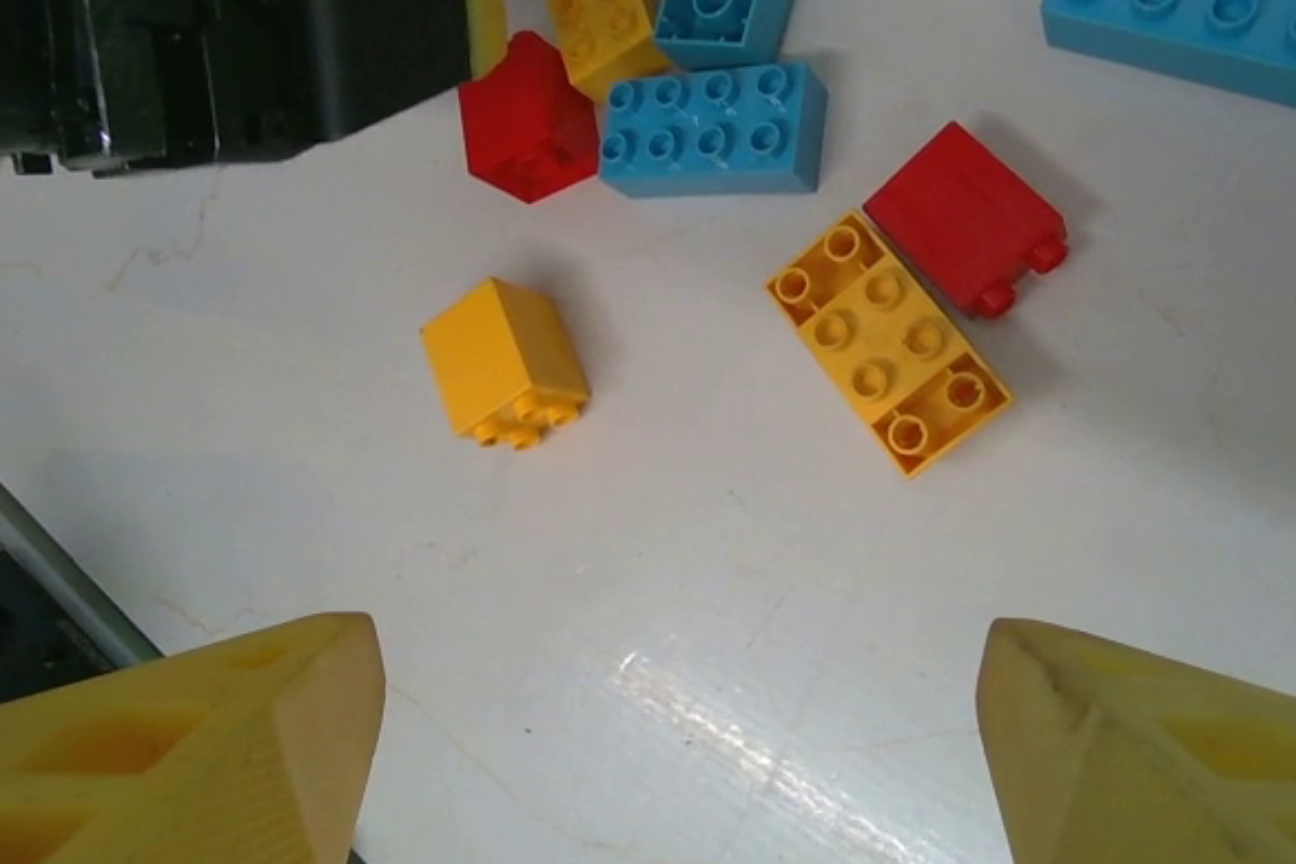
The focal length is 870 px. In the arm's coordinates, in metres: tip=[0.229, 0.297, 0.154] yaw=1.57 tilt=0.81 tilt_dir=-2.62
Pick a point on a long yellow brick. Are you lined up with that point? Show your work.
Long yellow brick: at (891, 344)
Spot straight below the gripper: (940, 589)
Error right in the picture ≈ -0.004 m
Error up in the picture ≈ 0.059 m
Picture right, in the arm's axes = (cos(yaw), sin(yaw)) = (cos(1.57), sin(1.57)) = (0.001, 1.000)
Picture up, in the arm's axes = (-sin(yaw), cos(yaw)) = (-1.000, 0.001)
Move = error right * picture right + error up * picture up = -0.004 * (0.001, 1.000) + 0.059 * (-1.000, 0.001) = (-0.059, -0.004) m
Target = tip + move = (0.229, 0.297) + (-0.059, -0.004) = (0.170, 0.293) m
Distance to move = sqrt((-0.059)^2 + (-0.004)^2) = 0.059 m
Lined up (within 0.02 m)? 0.059 >= 0.02, so no
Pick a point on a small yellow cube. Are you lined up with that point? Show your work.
Small yellow cube: at (508, 362)
Spot straight below the gripper: (940, 589)
Error right in the picture ≈ -0.112 m
Error up in the picture ≈ 0.062 m
Picture right, in the arm's axes = (cos(yaw), sin(yaw)) = (cos(1.57), sin(1.57)) = (0.001, 1.000)
Picture up, in the arm's axes = (-sin(yaw), cos(yaw)) = (-1.000, 0.001)
Move = error right * picture right + error up * picture up = -0.112 * (0.001, 1.000) + 0.062 * (-1.000, 0.001) = (-0.062, -0.112) m
Target = tip + move = (0.229, 0.297) + (-0.062, -0.112) = (0.167, 0.185) m
Distance to move = sqrt((-0.062)^2 + (-0.112)^2) = 0.128 m
Lined up (within 0.02 m)? 0.128 >= 0.02, so no
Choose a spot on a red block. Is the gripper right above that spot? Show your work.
Red block: at (971, 216)
Spot straight below the gripper: (940, 589)
Error right in the picture ≈ 0.016 m
Error up in the picture ≈ 0.090 m
Picture right, in the arm's axes = (cos(yaw), sin(yaw)) = (cos(1.57), sin(1.57)) = (0.001, 1.000)
Picture up, in the arm's axes = (-sin(yaw), cos(yaw)) = (-1.000, 0.001)
Move = error right * picture right + error up * picture up = 0.016 * (0.001, 1.000) + 0.090 * (-1.000, 0.001) = (-0.090, 0.016) m
Target = tip + move = (0.229, 0.297) + (-0.090, 0.016) = (0.139, 0.313) m
Distance to move = sqrt((-0.090)^2 + 0.016^2) = 0.091 m
Lined up (within 0.02 m)? 0.091 >= 0.02, so no
